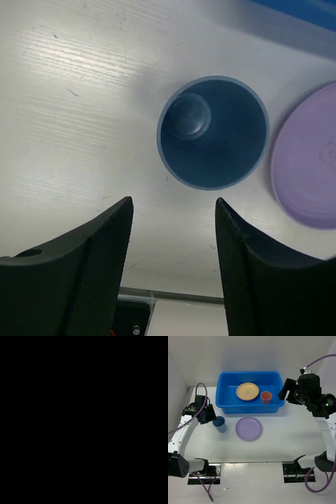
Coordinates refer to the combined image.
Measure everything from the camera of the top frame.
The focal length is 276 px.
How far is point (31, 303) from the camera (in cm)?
5.7
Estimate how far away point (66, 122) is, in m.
0.308
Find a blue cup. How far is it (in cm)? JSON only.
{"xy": [213, 134], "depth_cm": 32.4}
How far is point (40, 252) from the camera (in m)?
0.076
